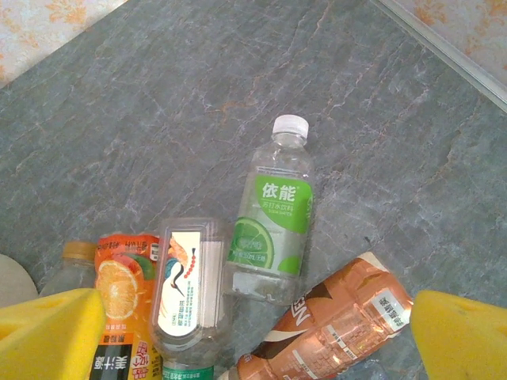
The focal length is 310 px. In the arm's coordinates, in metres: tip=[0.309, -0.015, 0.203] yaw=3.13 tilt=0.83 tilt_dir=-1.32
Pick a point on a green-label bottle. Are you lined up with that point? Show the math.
Green-label bottle: at (273, 214)
Spot straight below the gripper: (310, 299)
Error right in the picture ≈ -0.024 m
Error up in the picture ≈ 0.063 m
Picture right, in the arm's axes = (cos(yaw), sin(yaw)) = (cos(3.13), sin(3.13)) = (-1.000, 0.012)
Picture up, in the arm's axes = (-sin(yaw), cos(yaw)) = (-0.012, -1.000)
Move = error right × picture right + error up × picture up = -0.024 × (-1.000, 0.012) + 0.063 × (-0.012, -1.000) = (0.023, -0.063) m
Goal = tip + move = (0.309, -0.015) + (0.023, -0.063) = (0.332, -0.078) m
Length of the move = √(0.023² + (-0.063)²) = 0.067 m
Lined up (within 0.02 m)? 0.067 ≥ 0.02, so no
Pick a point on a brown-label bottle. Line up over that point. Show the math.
Brown-label bottle: at (333, 324)
Spot straight below the gripper: (310, 299)
Error right in the picture ≈ 0.015 m
Error up in the picture ≈ -0.016 m
Picture right, in the arm's axes = (cos(yaw), sin(yaw)) = (cos(3.13), sin(3.13)) = (-1.000, 0.012)
Picture up, in the arm's axes = (-sin(yaw), cos(yaw)) = (-0.012, -1.000)
Move = error right × picture right + error up × picture up = 0.015 × (-1.000, 0.012) + (-0.016) × (-0.012, -1.000) = (-0.015, 0.016) m
Goal = tip + move = (0.309, -0.015) + (-0.015, 0.016) = (0.294, 0.001) m
Length of the move = √((-0.015)² + 0.016²) = 0.022 m
Lined up to begin with (within 0.02 m)? 0.022 ≥ 0.02, so no
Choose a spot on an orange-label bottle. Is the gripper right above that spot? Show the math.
Orange-label bottle: at (123, 301)
Spot straight below the gripper: (310, 299)
Error right in the picture ≈ -0.147 m
Error up in the picture ≈ -0.002 m
Picture right, in the arm's axes = (cos(yaw), sin(yaw)) = (cos(3.13), sin(3.13)) = (-1.000, 0.012)
Picture up, in the arm's axes = (-sin(yaw), cos(yaw)) = (-0.012, -1.000)
Move = error right × picture right + error up × picture up = -0.147 × (-1.000, 0.012) + (-0.002) × (-0.012, -1.000) = (0.147, 0.000) m
Goal = tip + move = (0.309, -0.015) + (0.147, 0.000) = (0.456, -0.015) m
Length of the move = √(0.147² + 0.000²) = 0.147 m
Lined up (within 0.02 m)? 0.147 ≥ 0.02, so no
